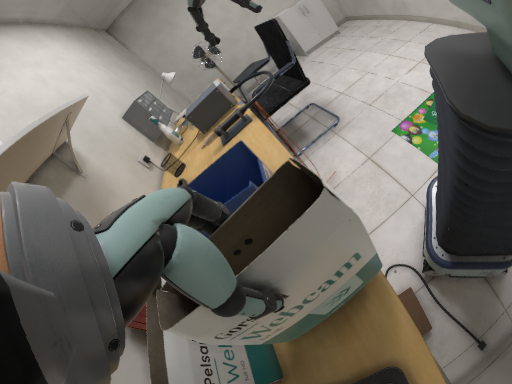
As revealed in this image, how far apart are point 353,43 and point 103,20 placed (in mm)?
3504

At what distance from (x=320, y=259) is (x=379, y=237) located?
1.002 m

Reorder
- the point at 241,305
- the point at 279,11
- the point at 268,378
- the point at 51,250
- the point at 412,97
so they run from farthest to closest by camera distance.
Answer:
the point at 279,11 > the point at 412,97 > the point at 268,378 > the point at 241,305 > the point at 51,250

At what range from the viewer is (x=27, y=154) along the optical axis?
0.310 metres

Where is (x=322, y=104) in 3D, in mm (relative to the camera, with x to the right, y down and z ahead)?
(640, -842, 1800)

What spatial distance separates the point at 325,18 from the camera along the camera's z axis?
2.314m

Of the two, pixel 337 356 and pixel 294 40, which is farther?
pixel 294 40

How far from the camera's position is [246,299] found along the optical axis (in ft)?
0.292

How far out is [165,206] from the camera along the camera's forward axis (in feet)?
0.272

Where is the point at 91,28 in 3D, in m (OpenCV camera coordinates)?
(-2.195, -2.182, 1.496)

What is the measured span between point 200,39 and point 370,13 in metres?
2.794

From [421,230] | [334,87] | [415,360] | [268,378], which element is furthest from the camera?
[334,87]

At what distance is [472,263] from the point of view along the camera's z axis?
394mm

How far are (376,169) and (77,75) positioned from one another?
2095mm

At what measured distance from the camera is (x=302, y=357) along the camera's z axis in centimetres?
23.3

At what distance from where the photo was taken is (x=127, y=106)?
1284mm

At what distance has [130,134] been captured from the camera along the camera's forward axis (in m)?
1.112

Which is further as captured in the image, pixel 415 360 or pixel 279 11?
pixel 279 11

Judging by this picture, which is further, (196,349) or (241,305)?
(196,349)

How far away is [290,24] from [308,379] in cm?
348.1

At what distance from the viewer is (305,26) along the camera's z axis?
2368mm

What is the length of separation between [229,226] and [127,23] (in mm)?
3703

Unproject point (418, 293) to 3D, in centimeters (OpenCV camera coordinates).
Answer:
(72.1, 45.0, 64.0)
